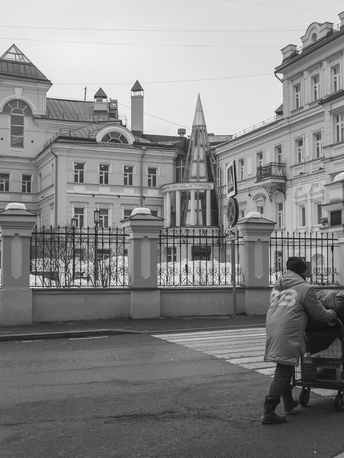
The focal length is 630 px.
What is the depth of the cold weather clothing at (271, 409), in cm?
605.0
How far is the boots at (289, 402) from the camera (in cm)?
652.0
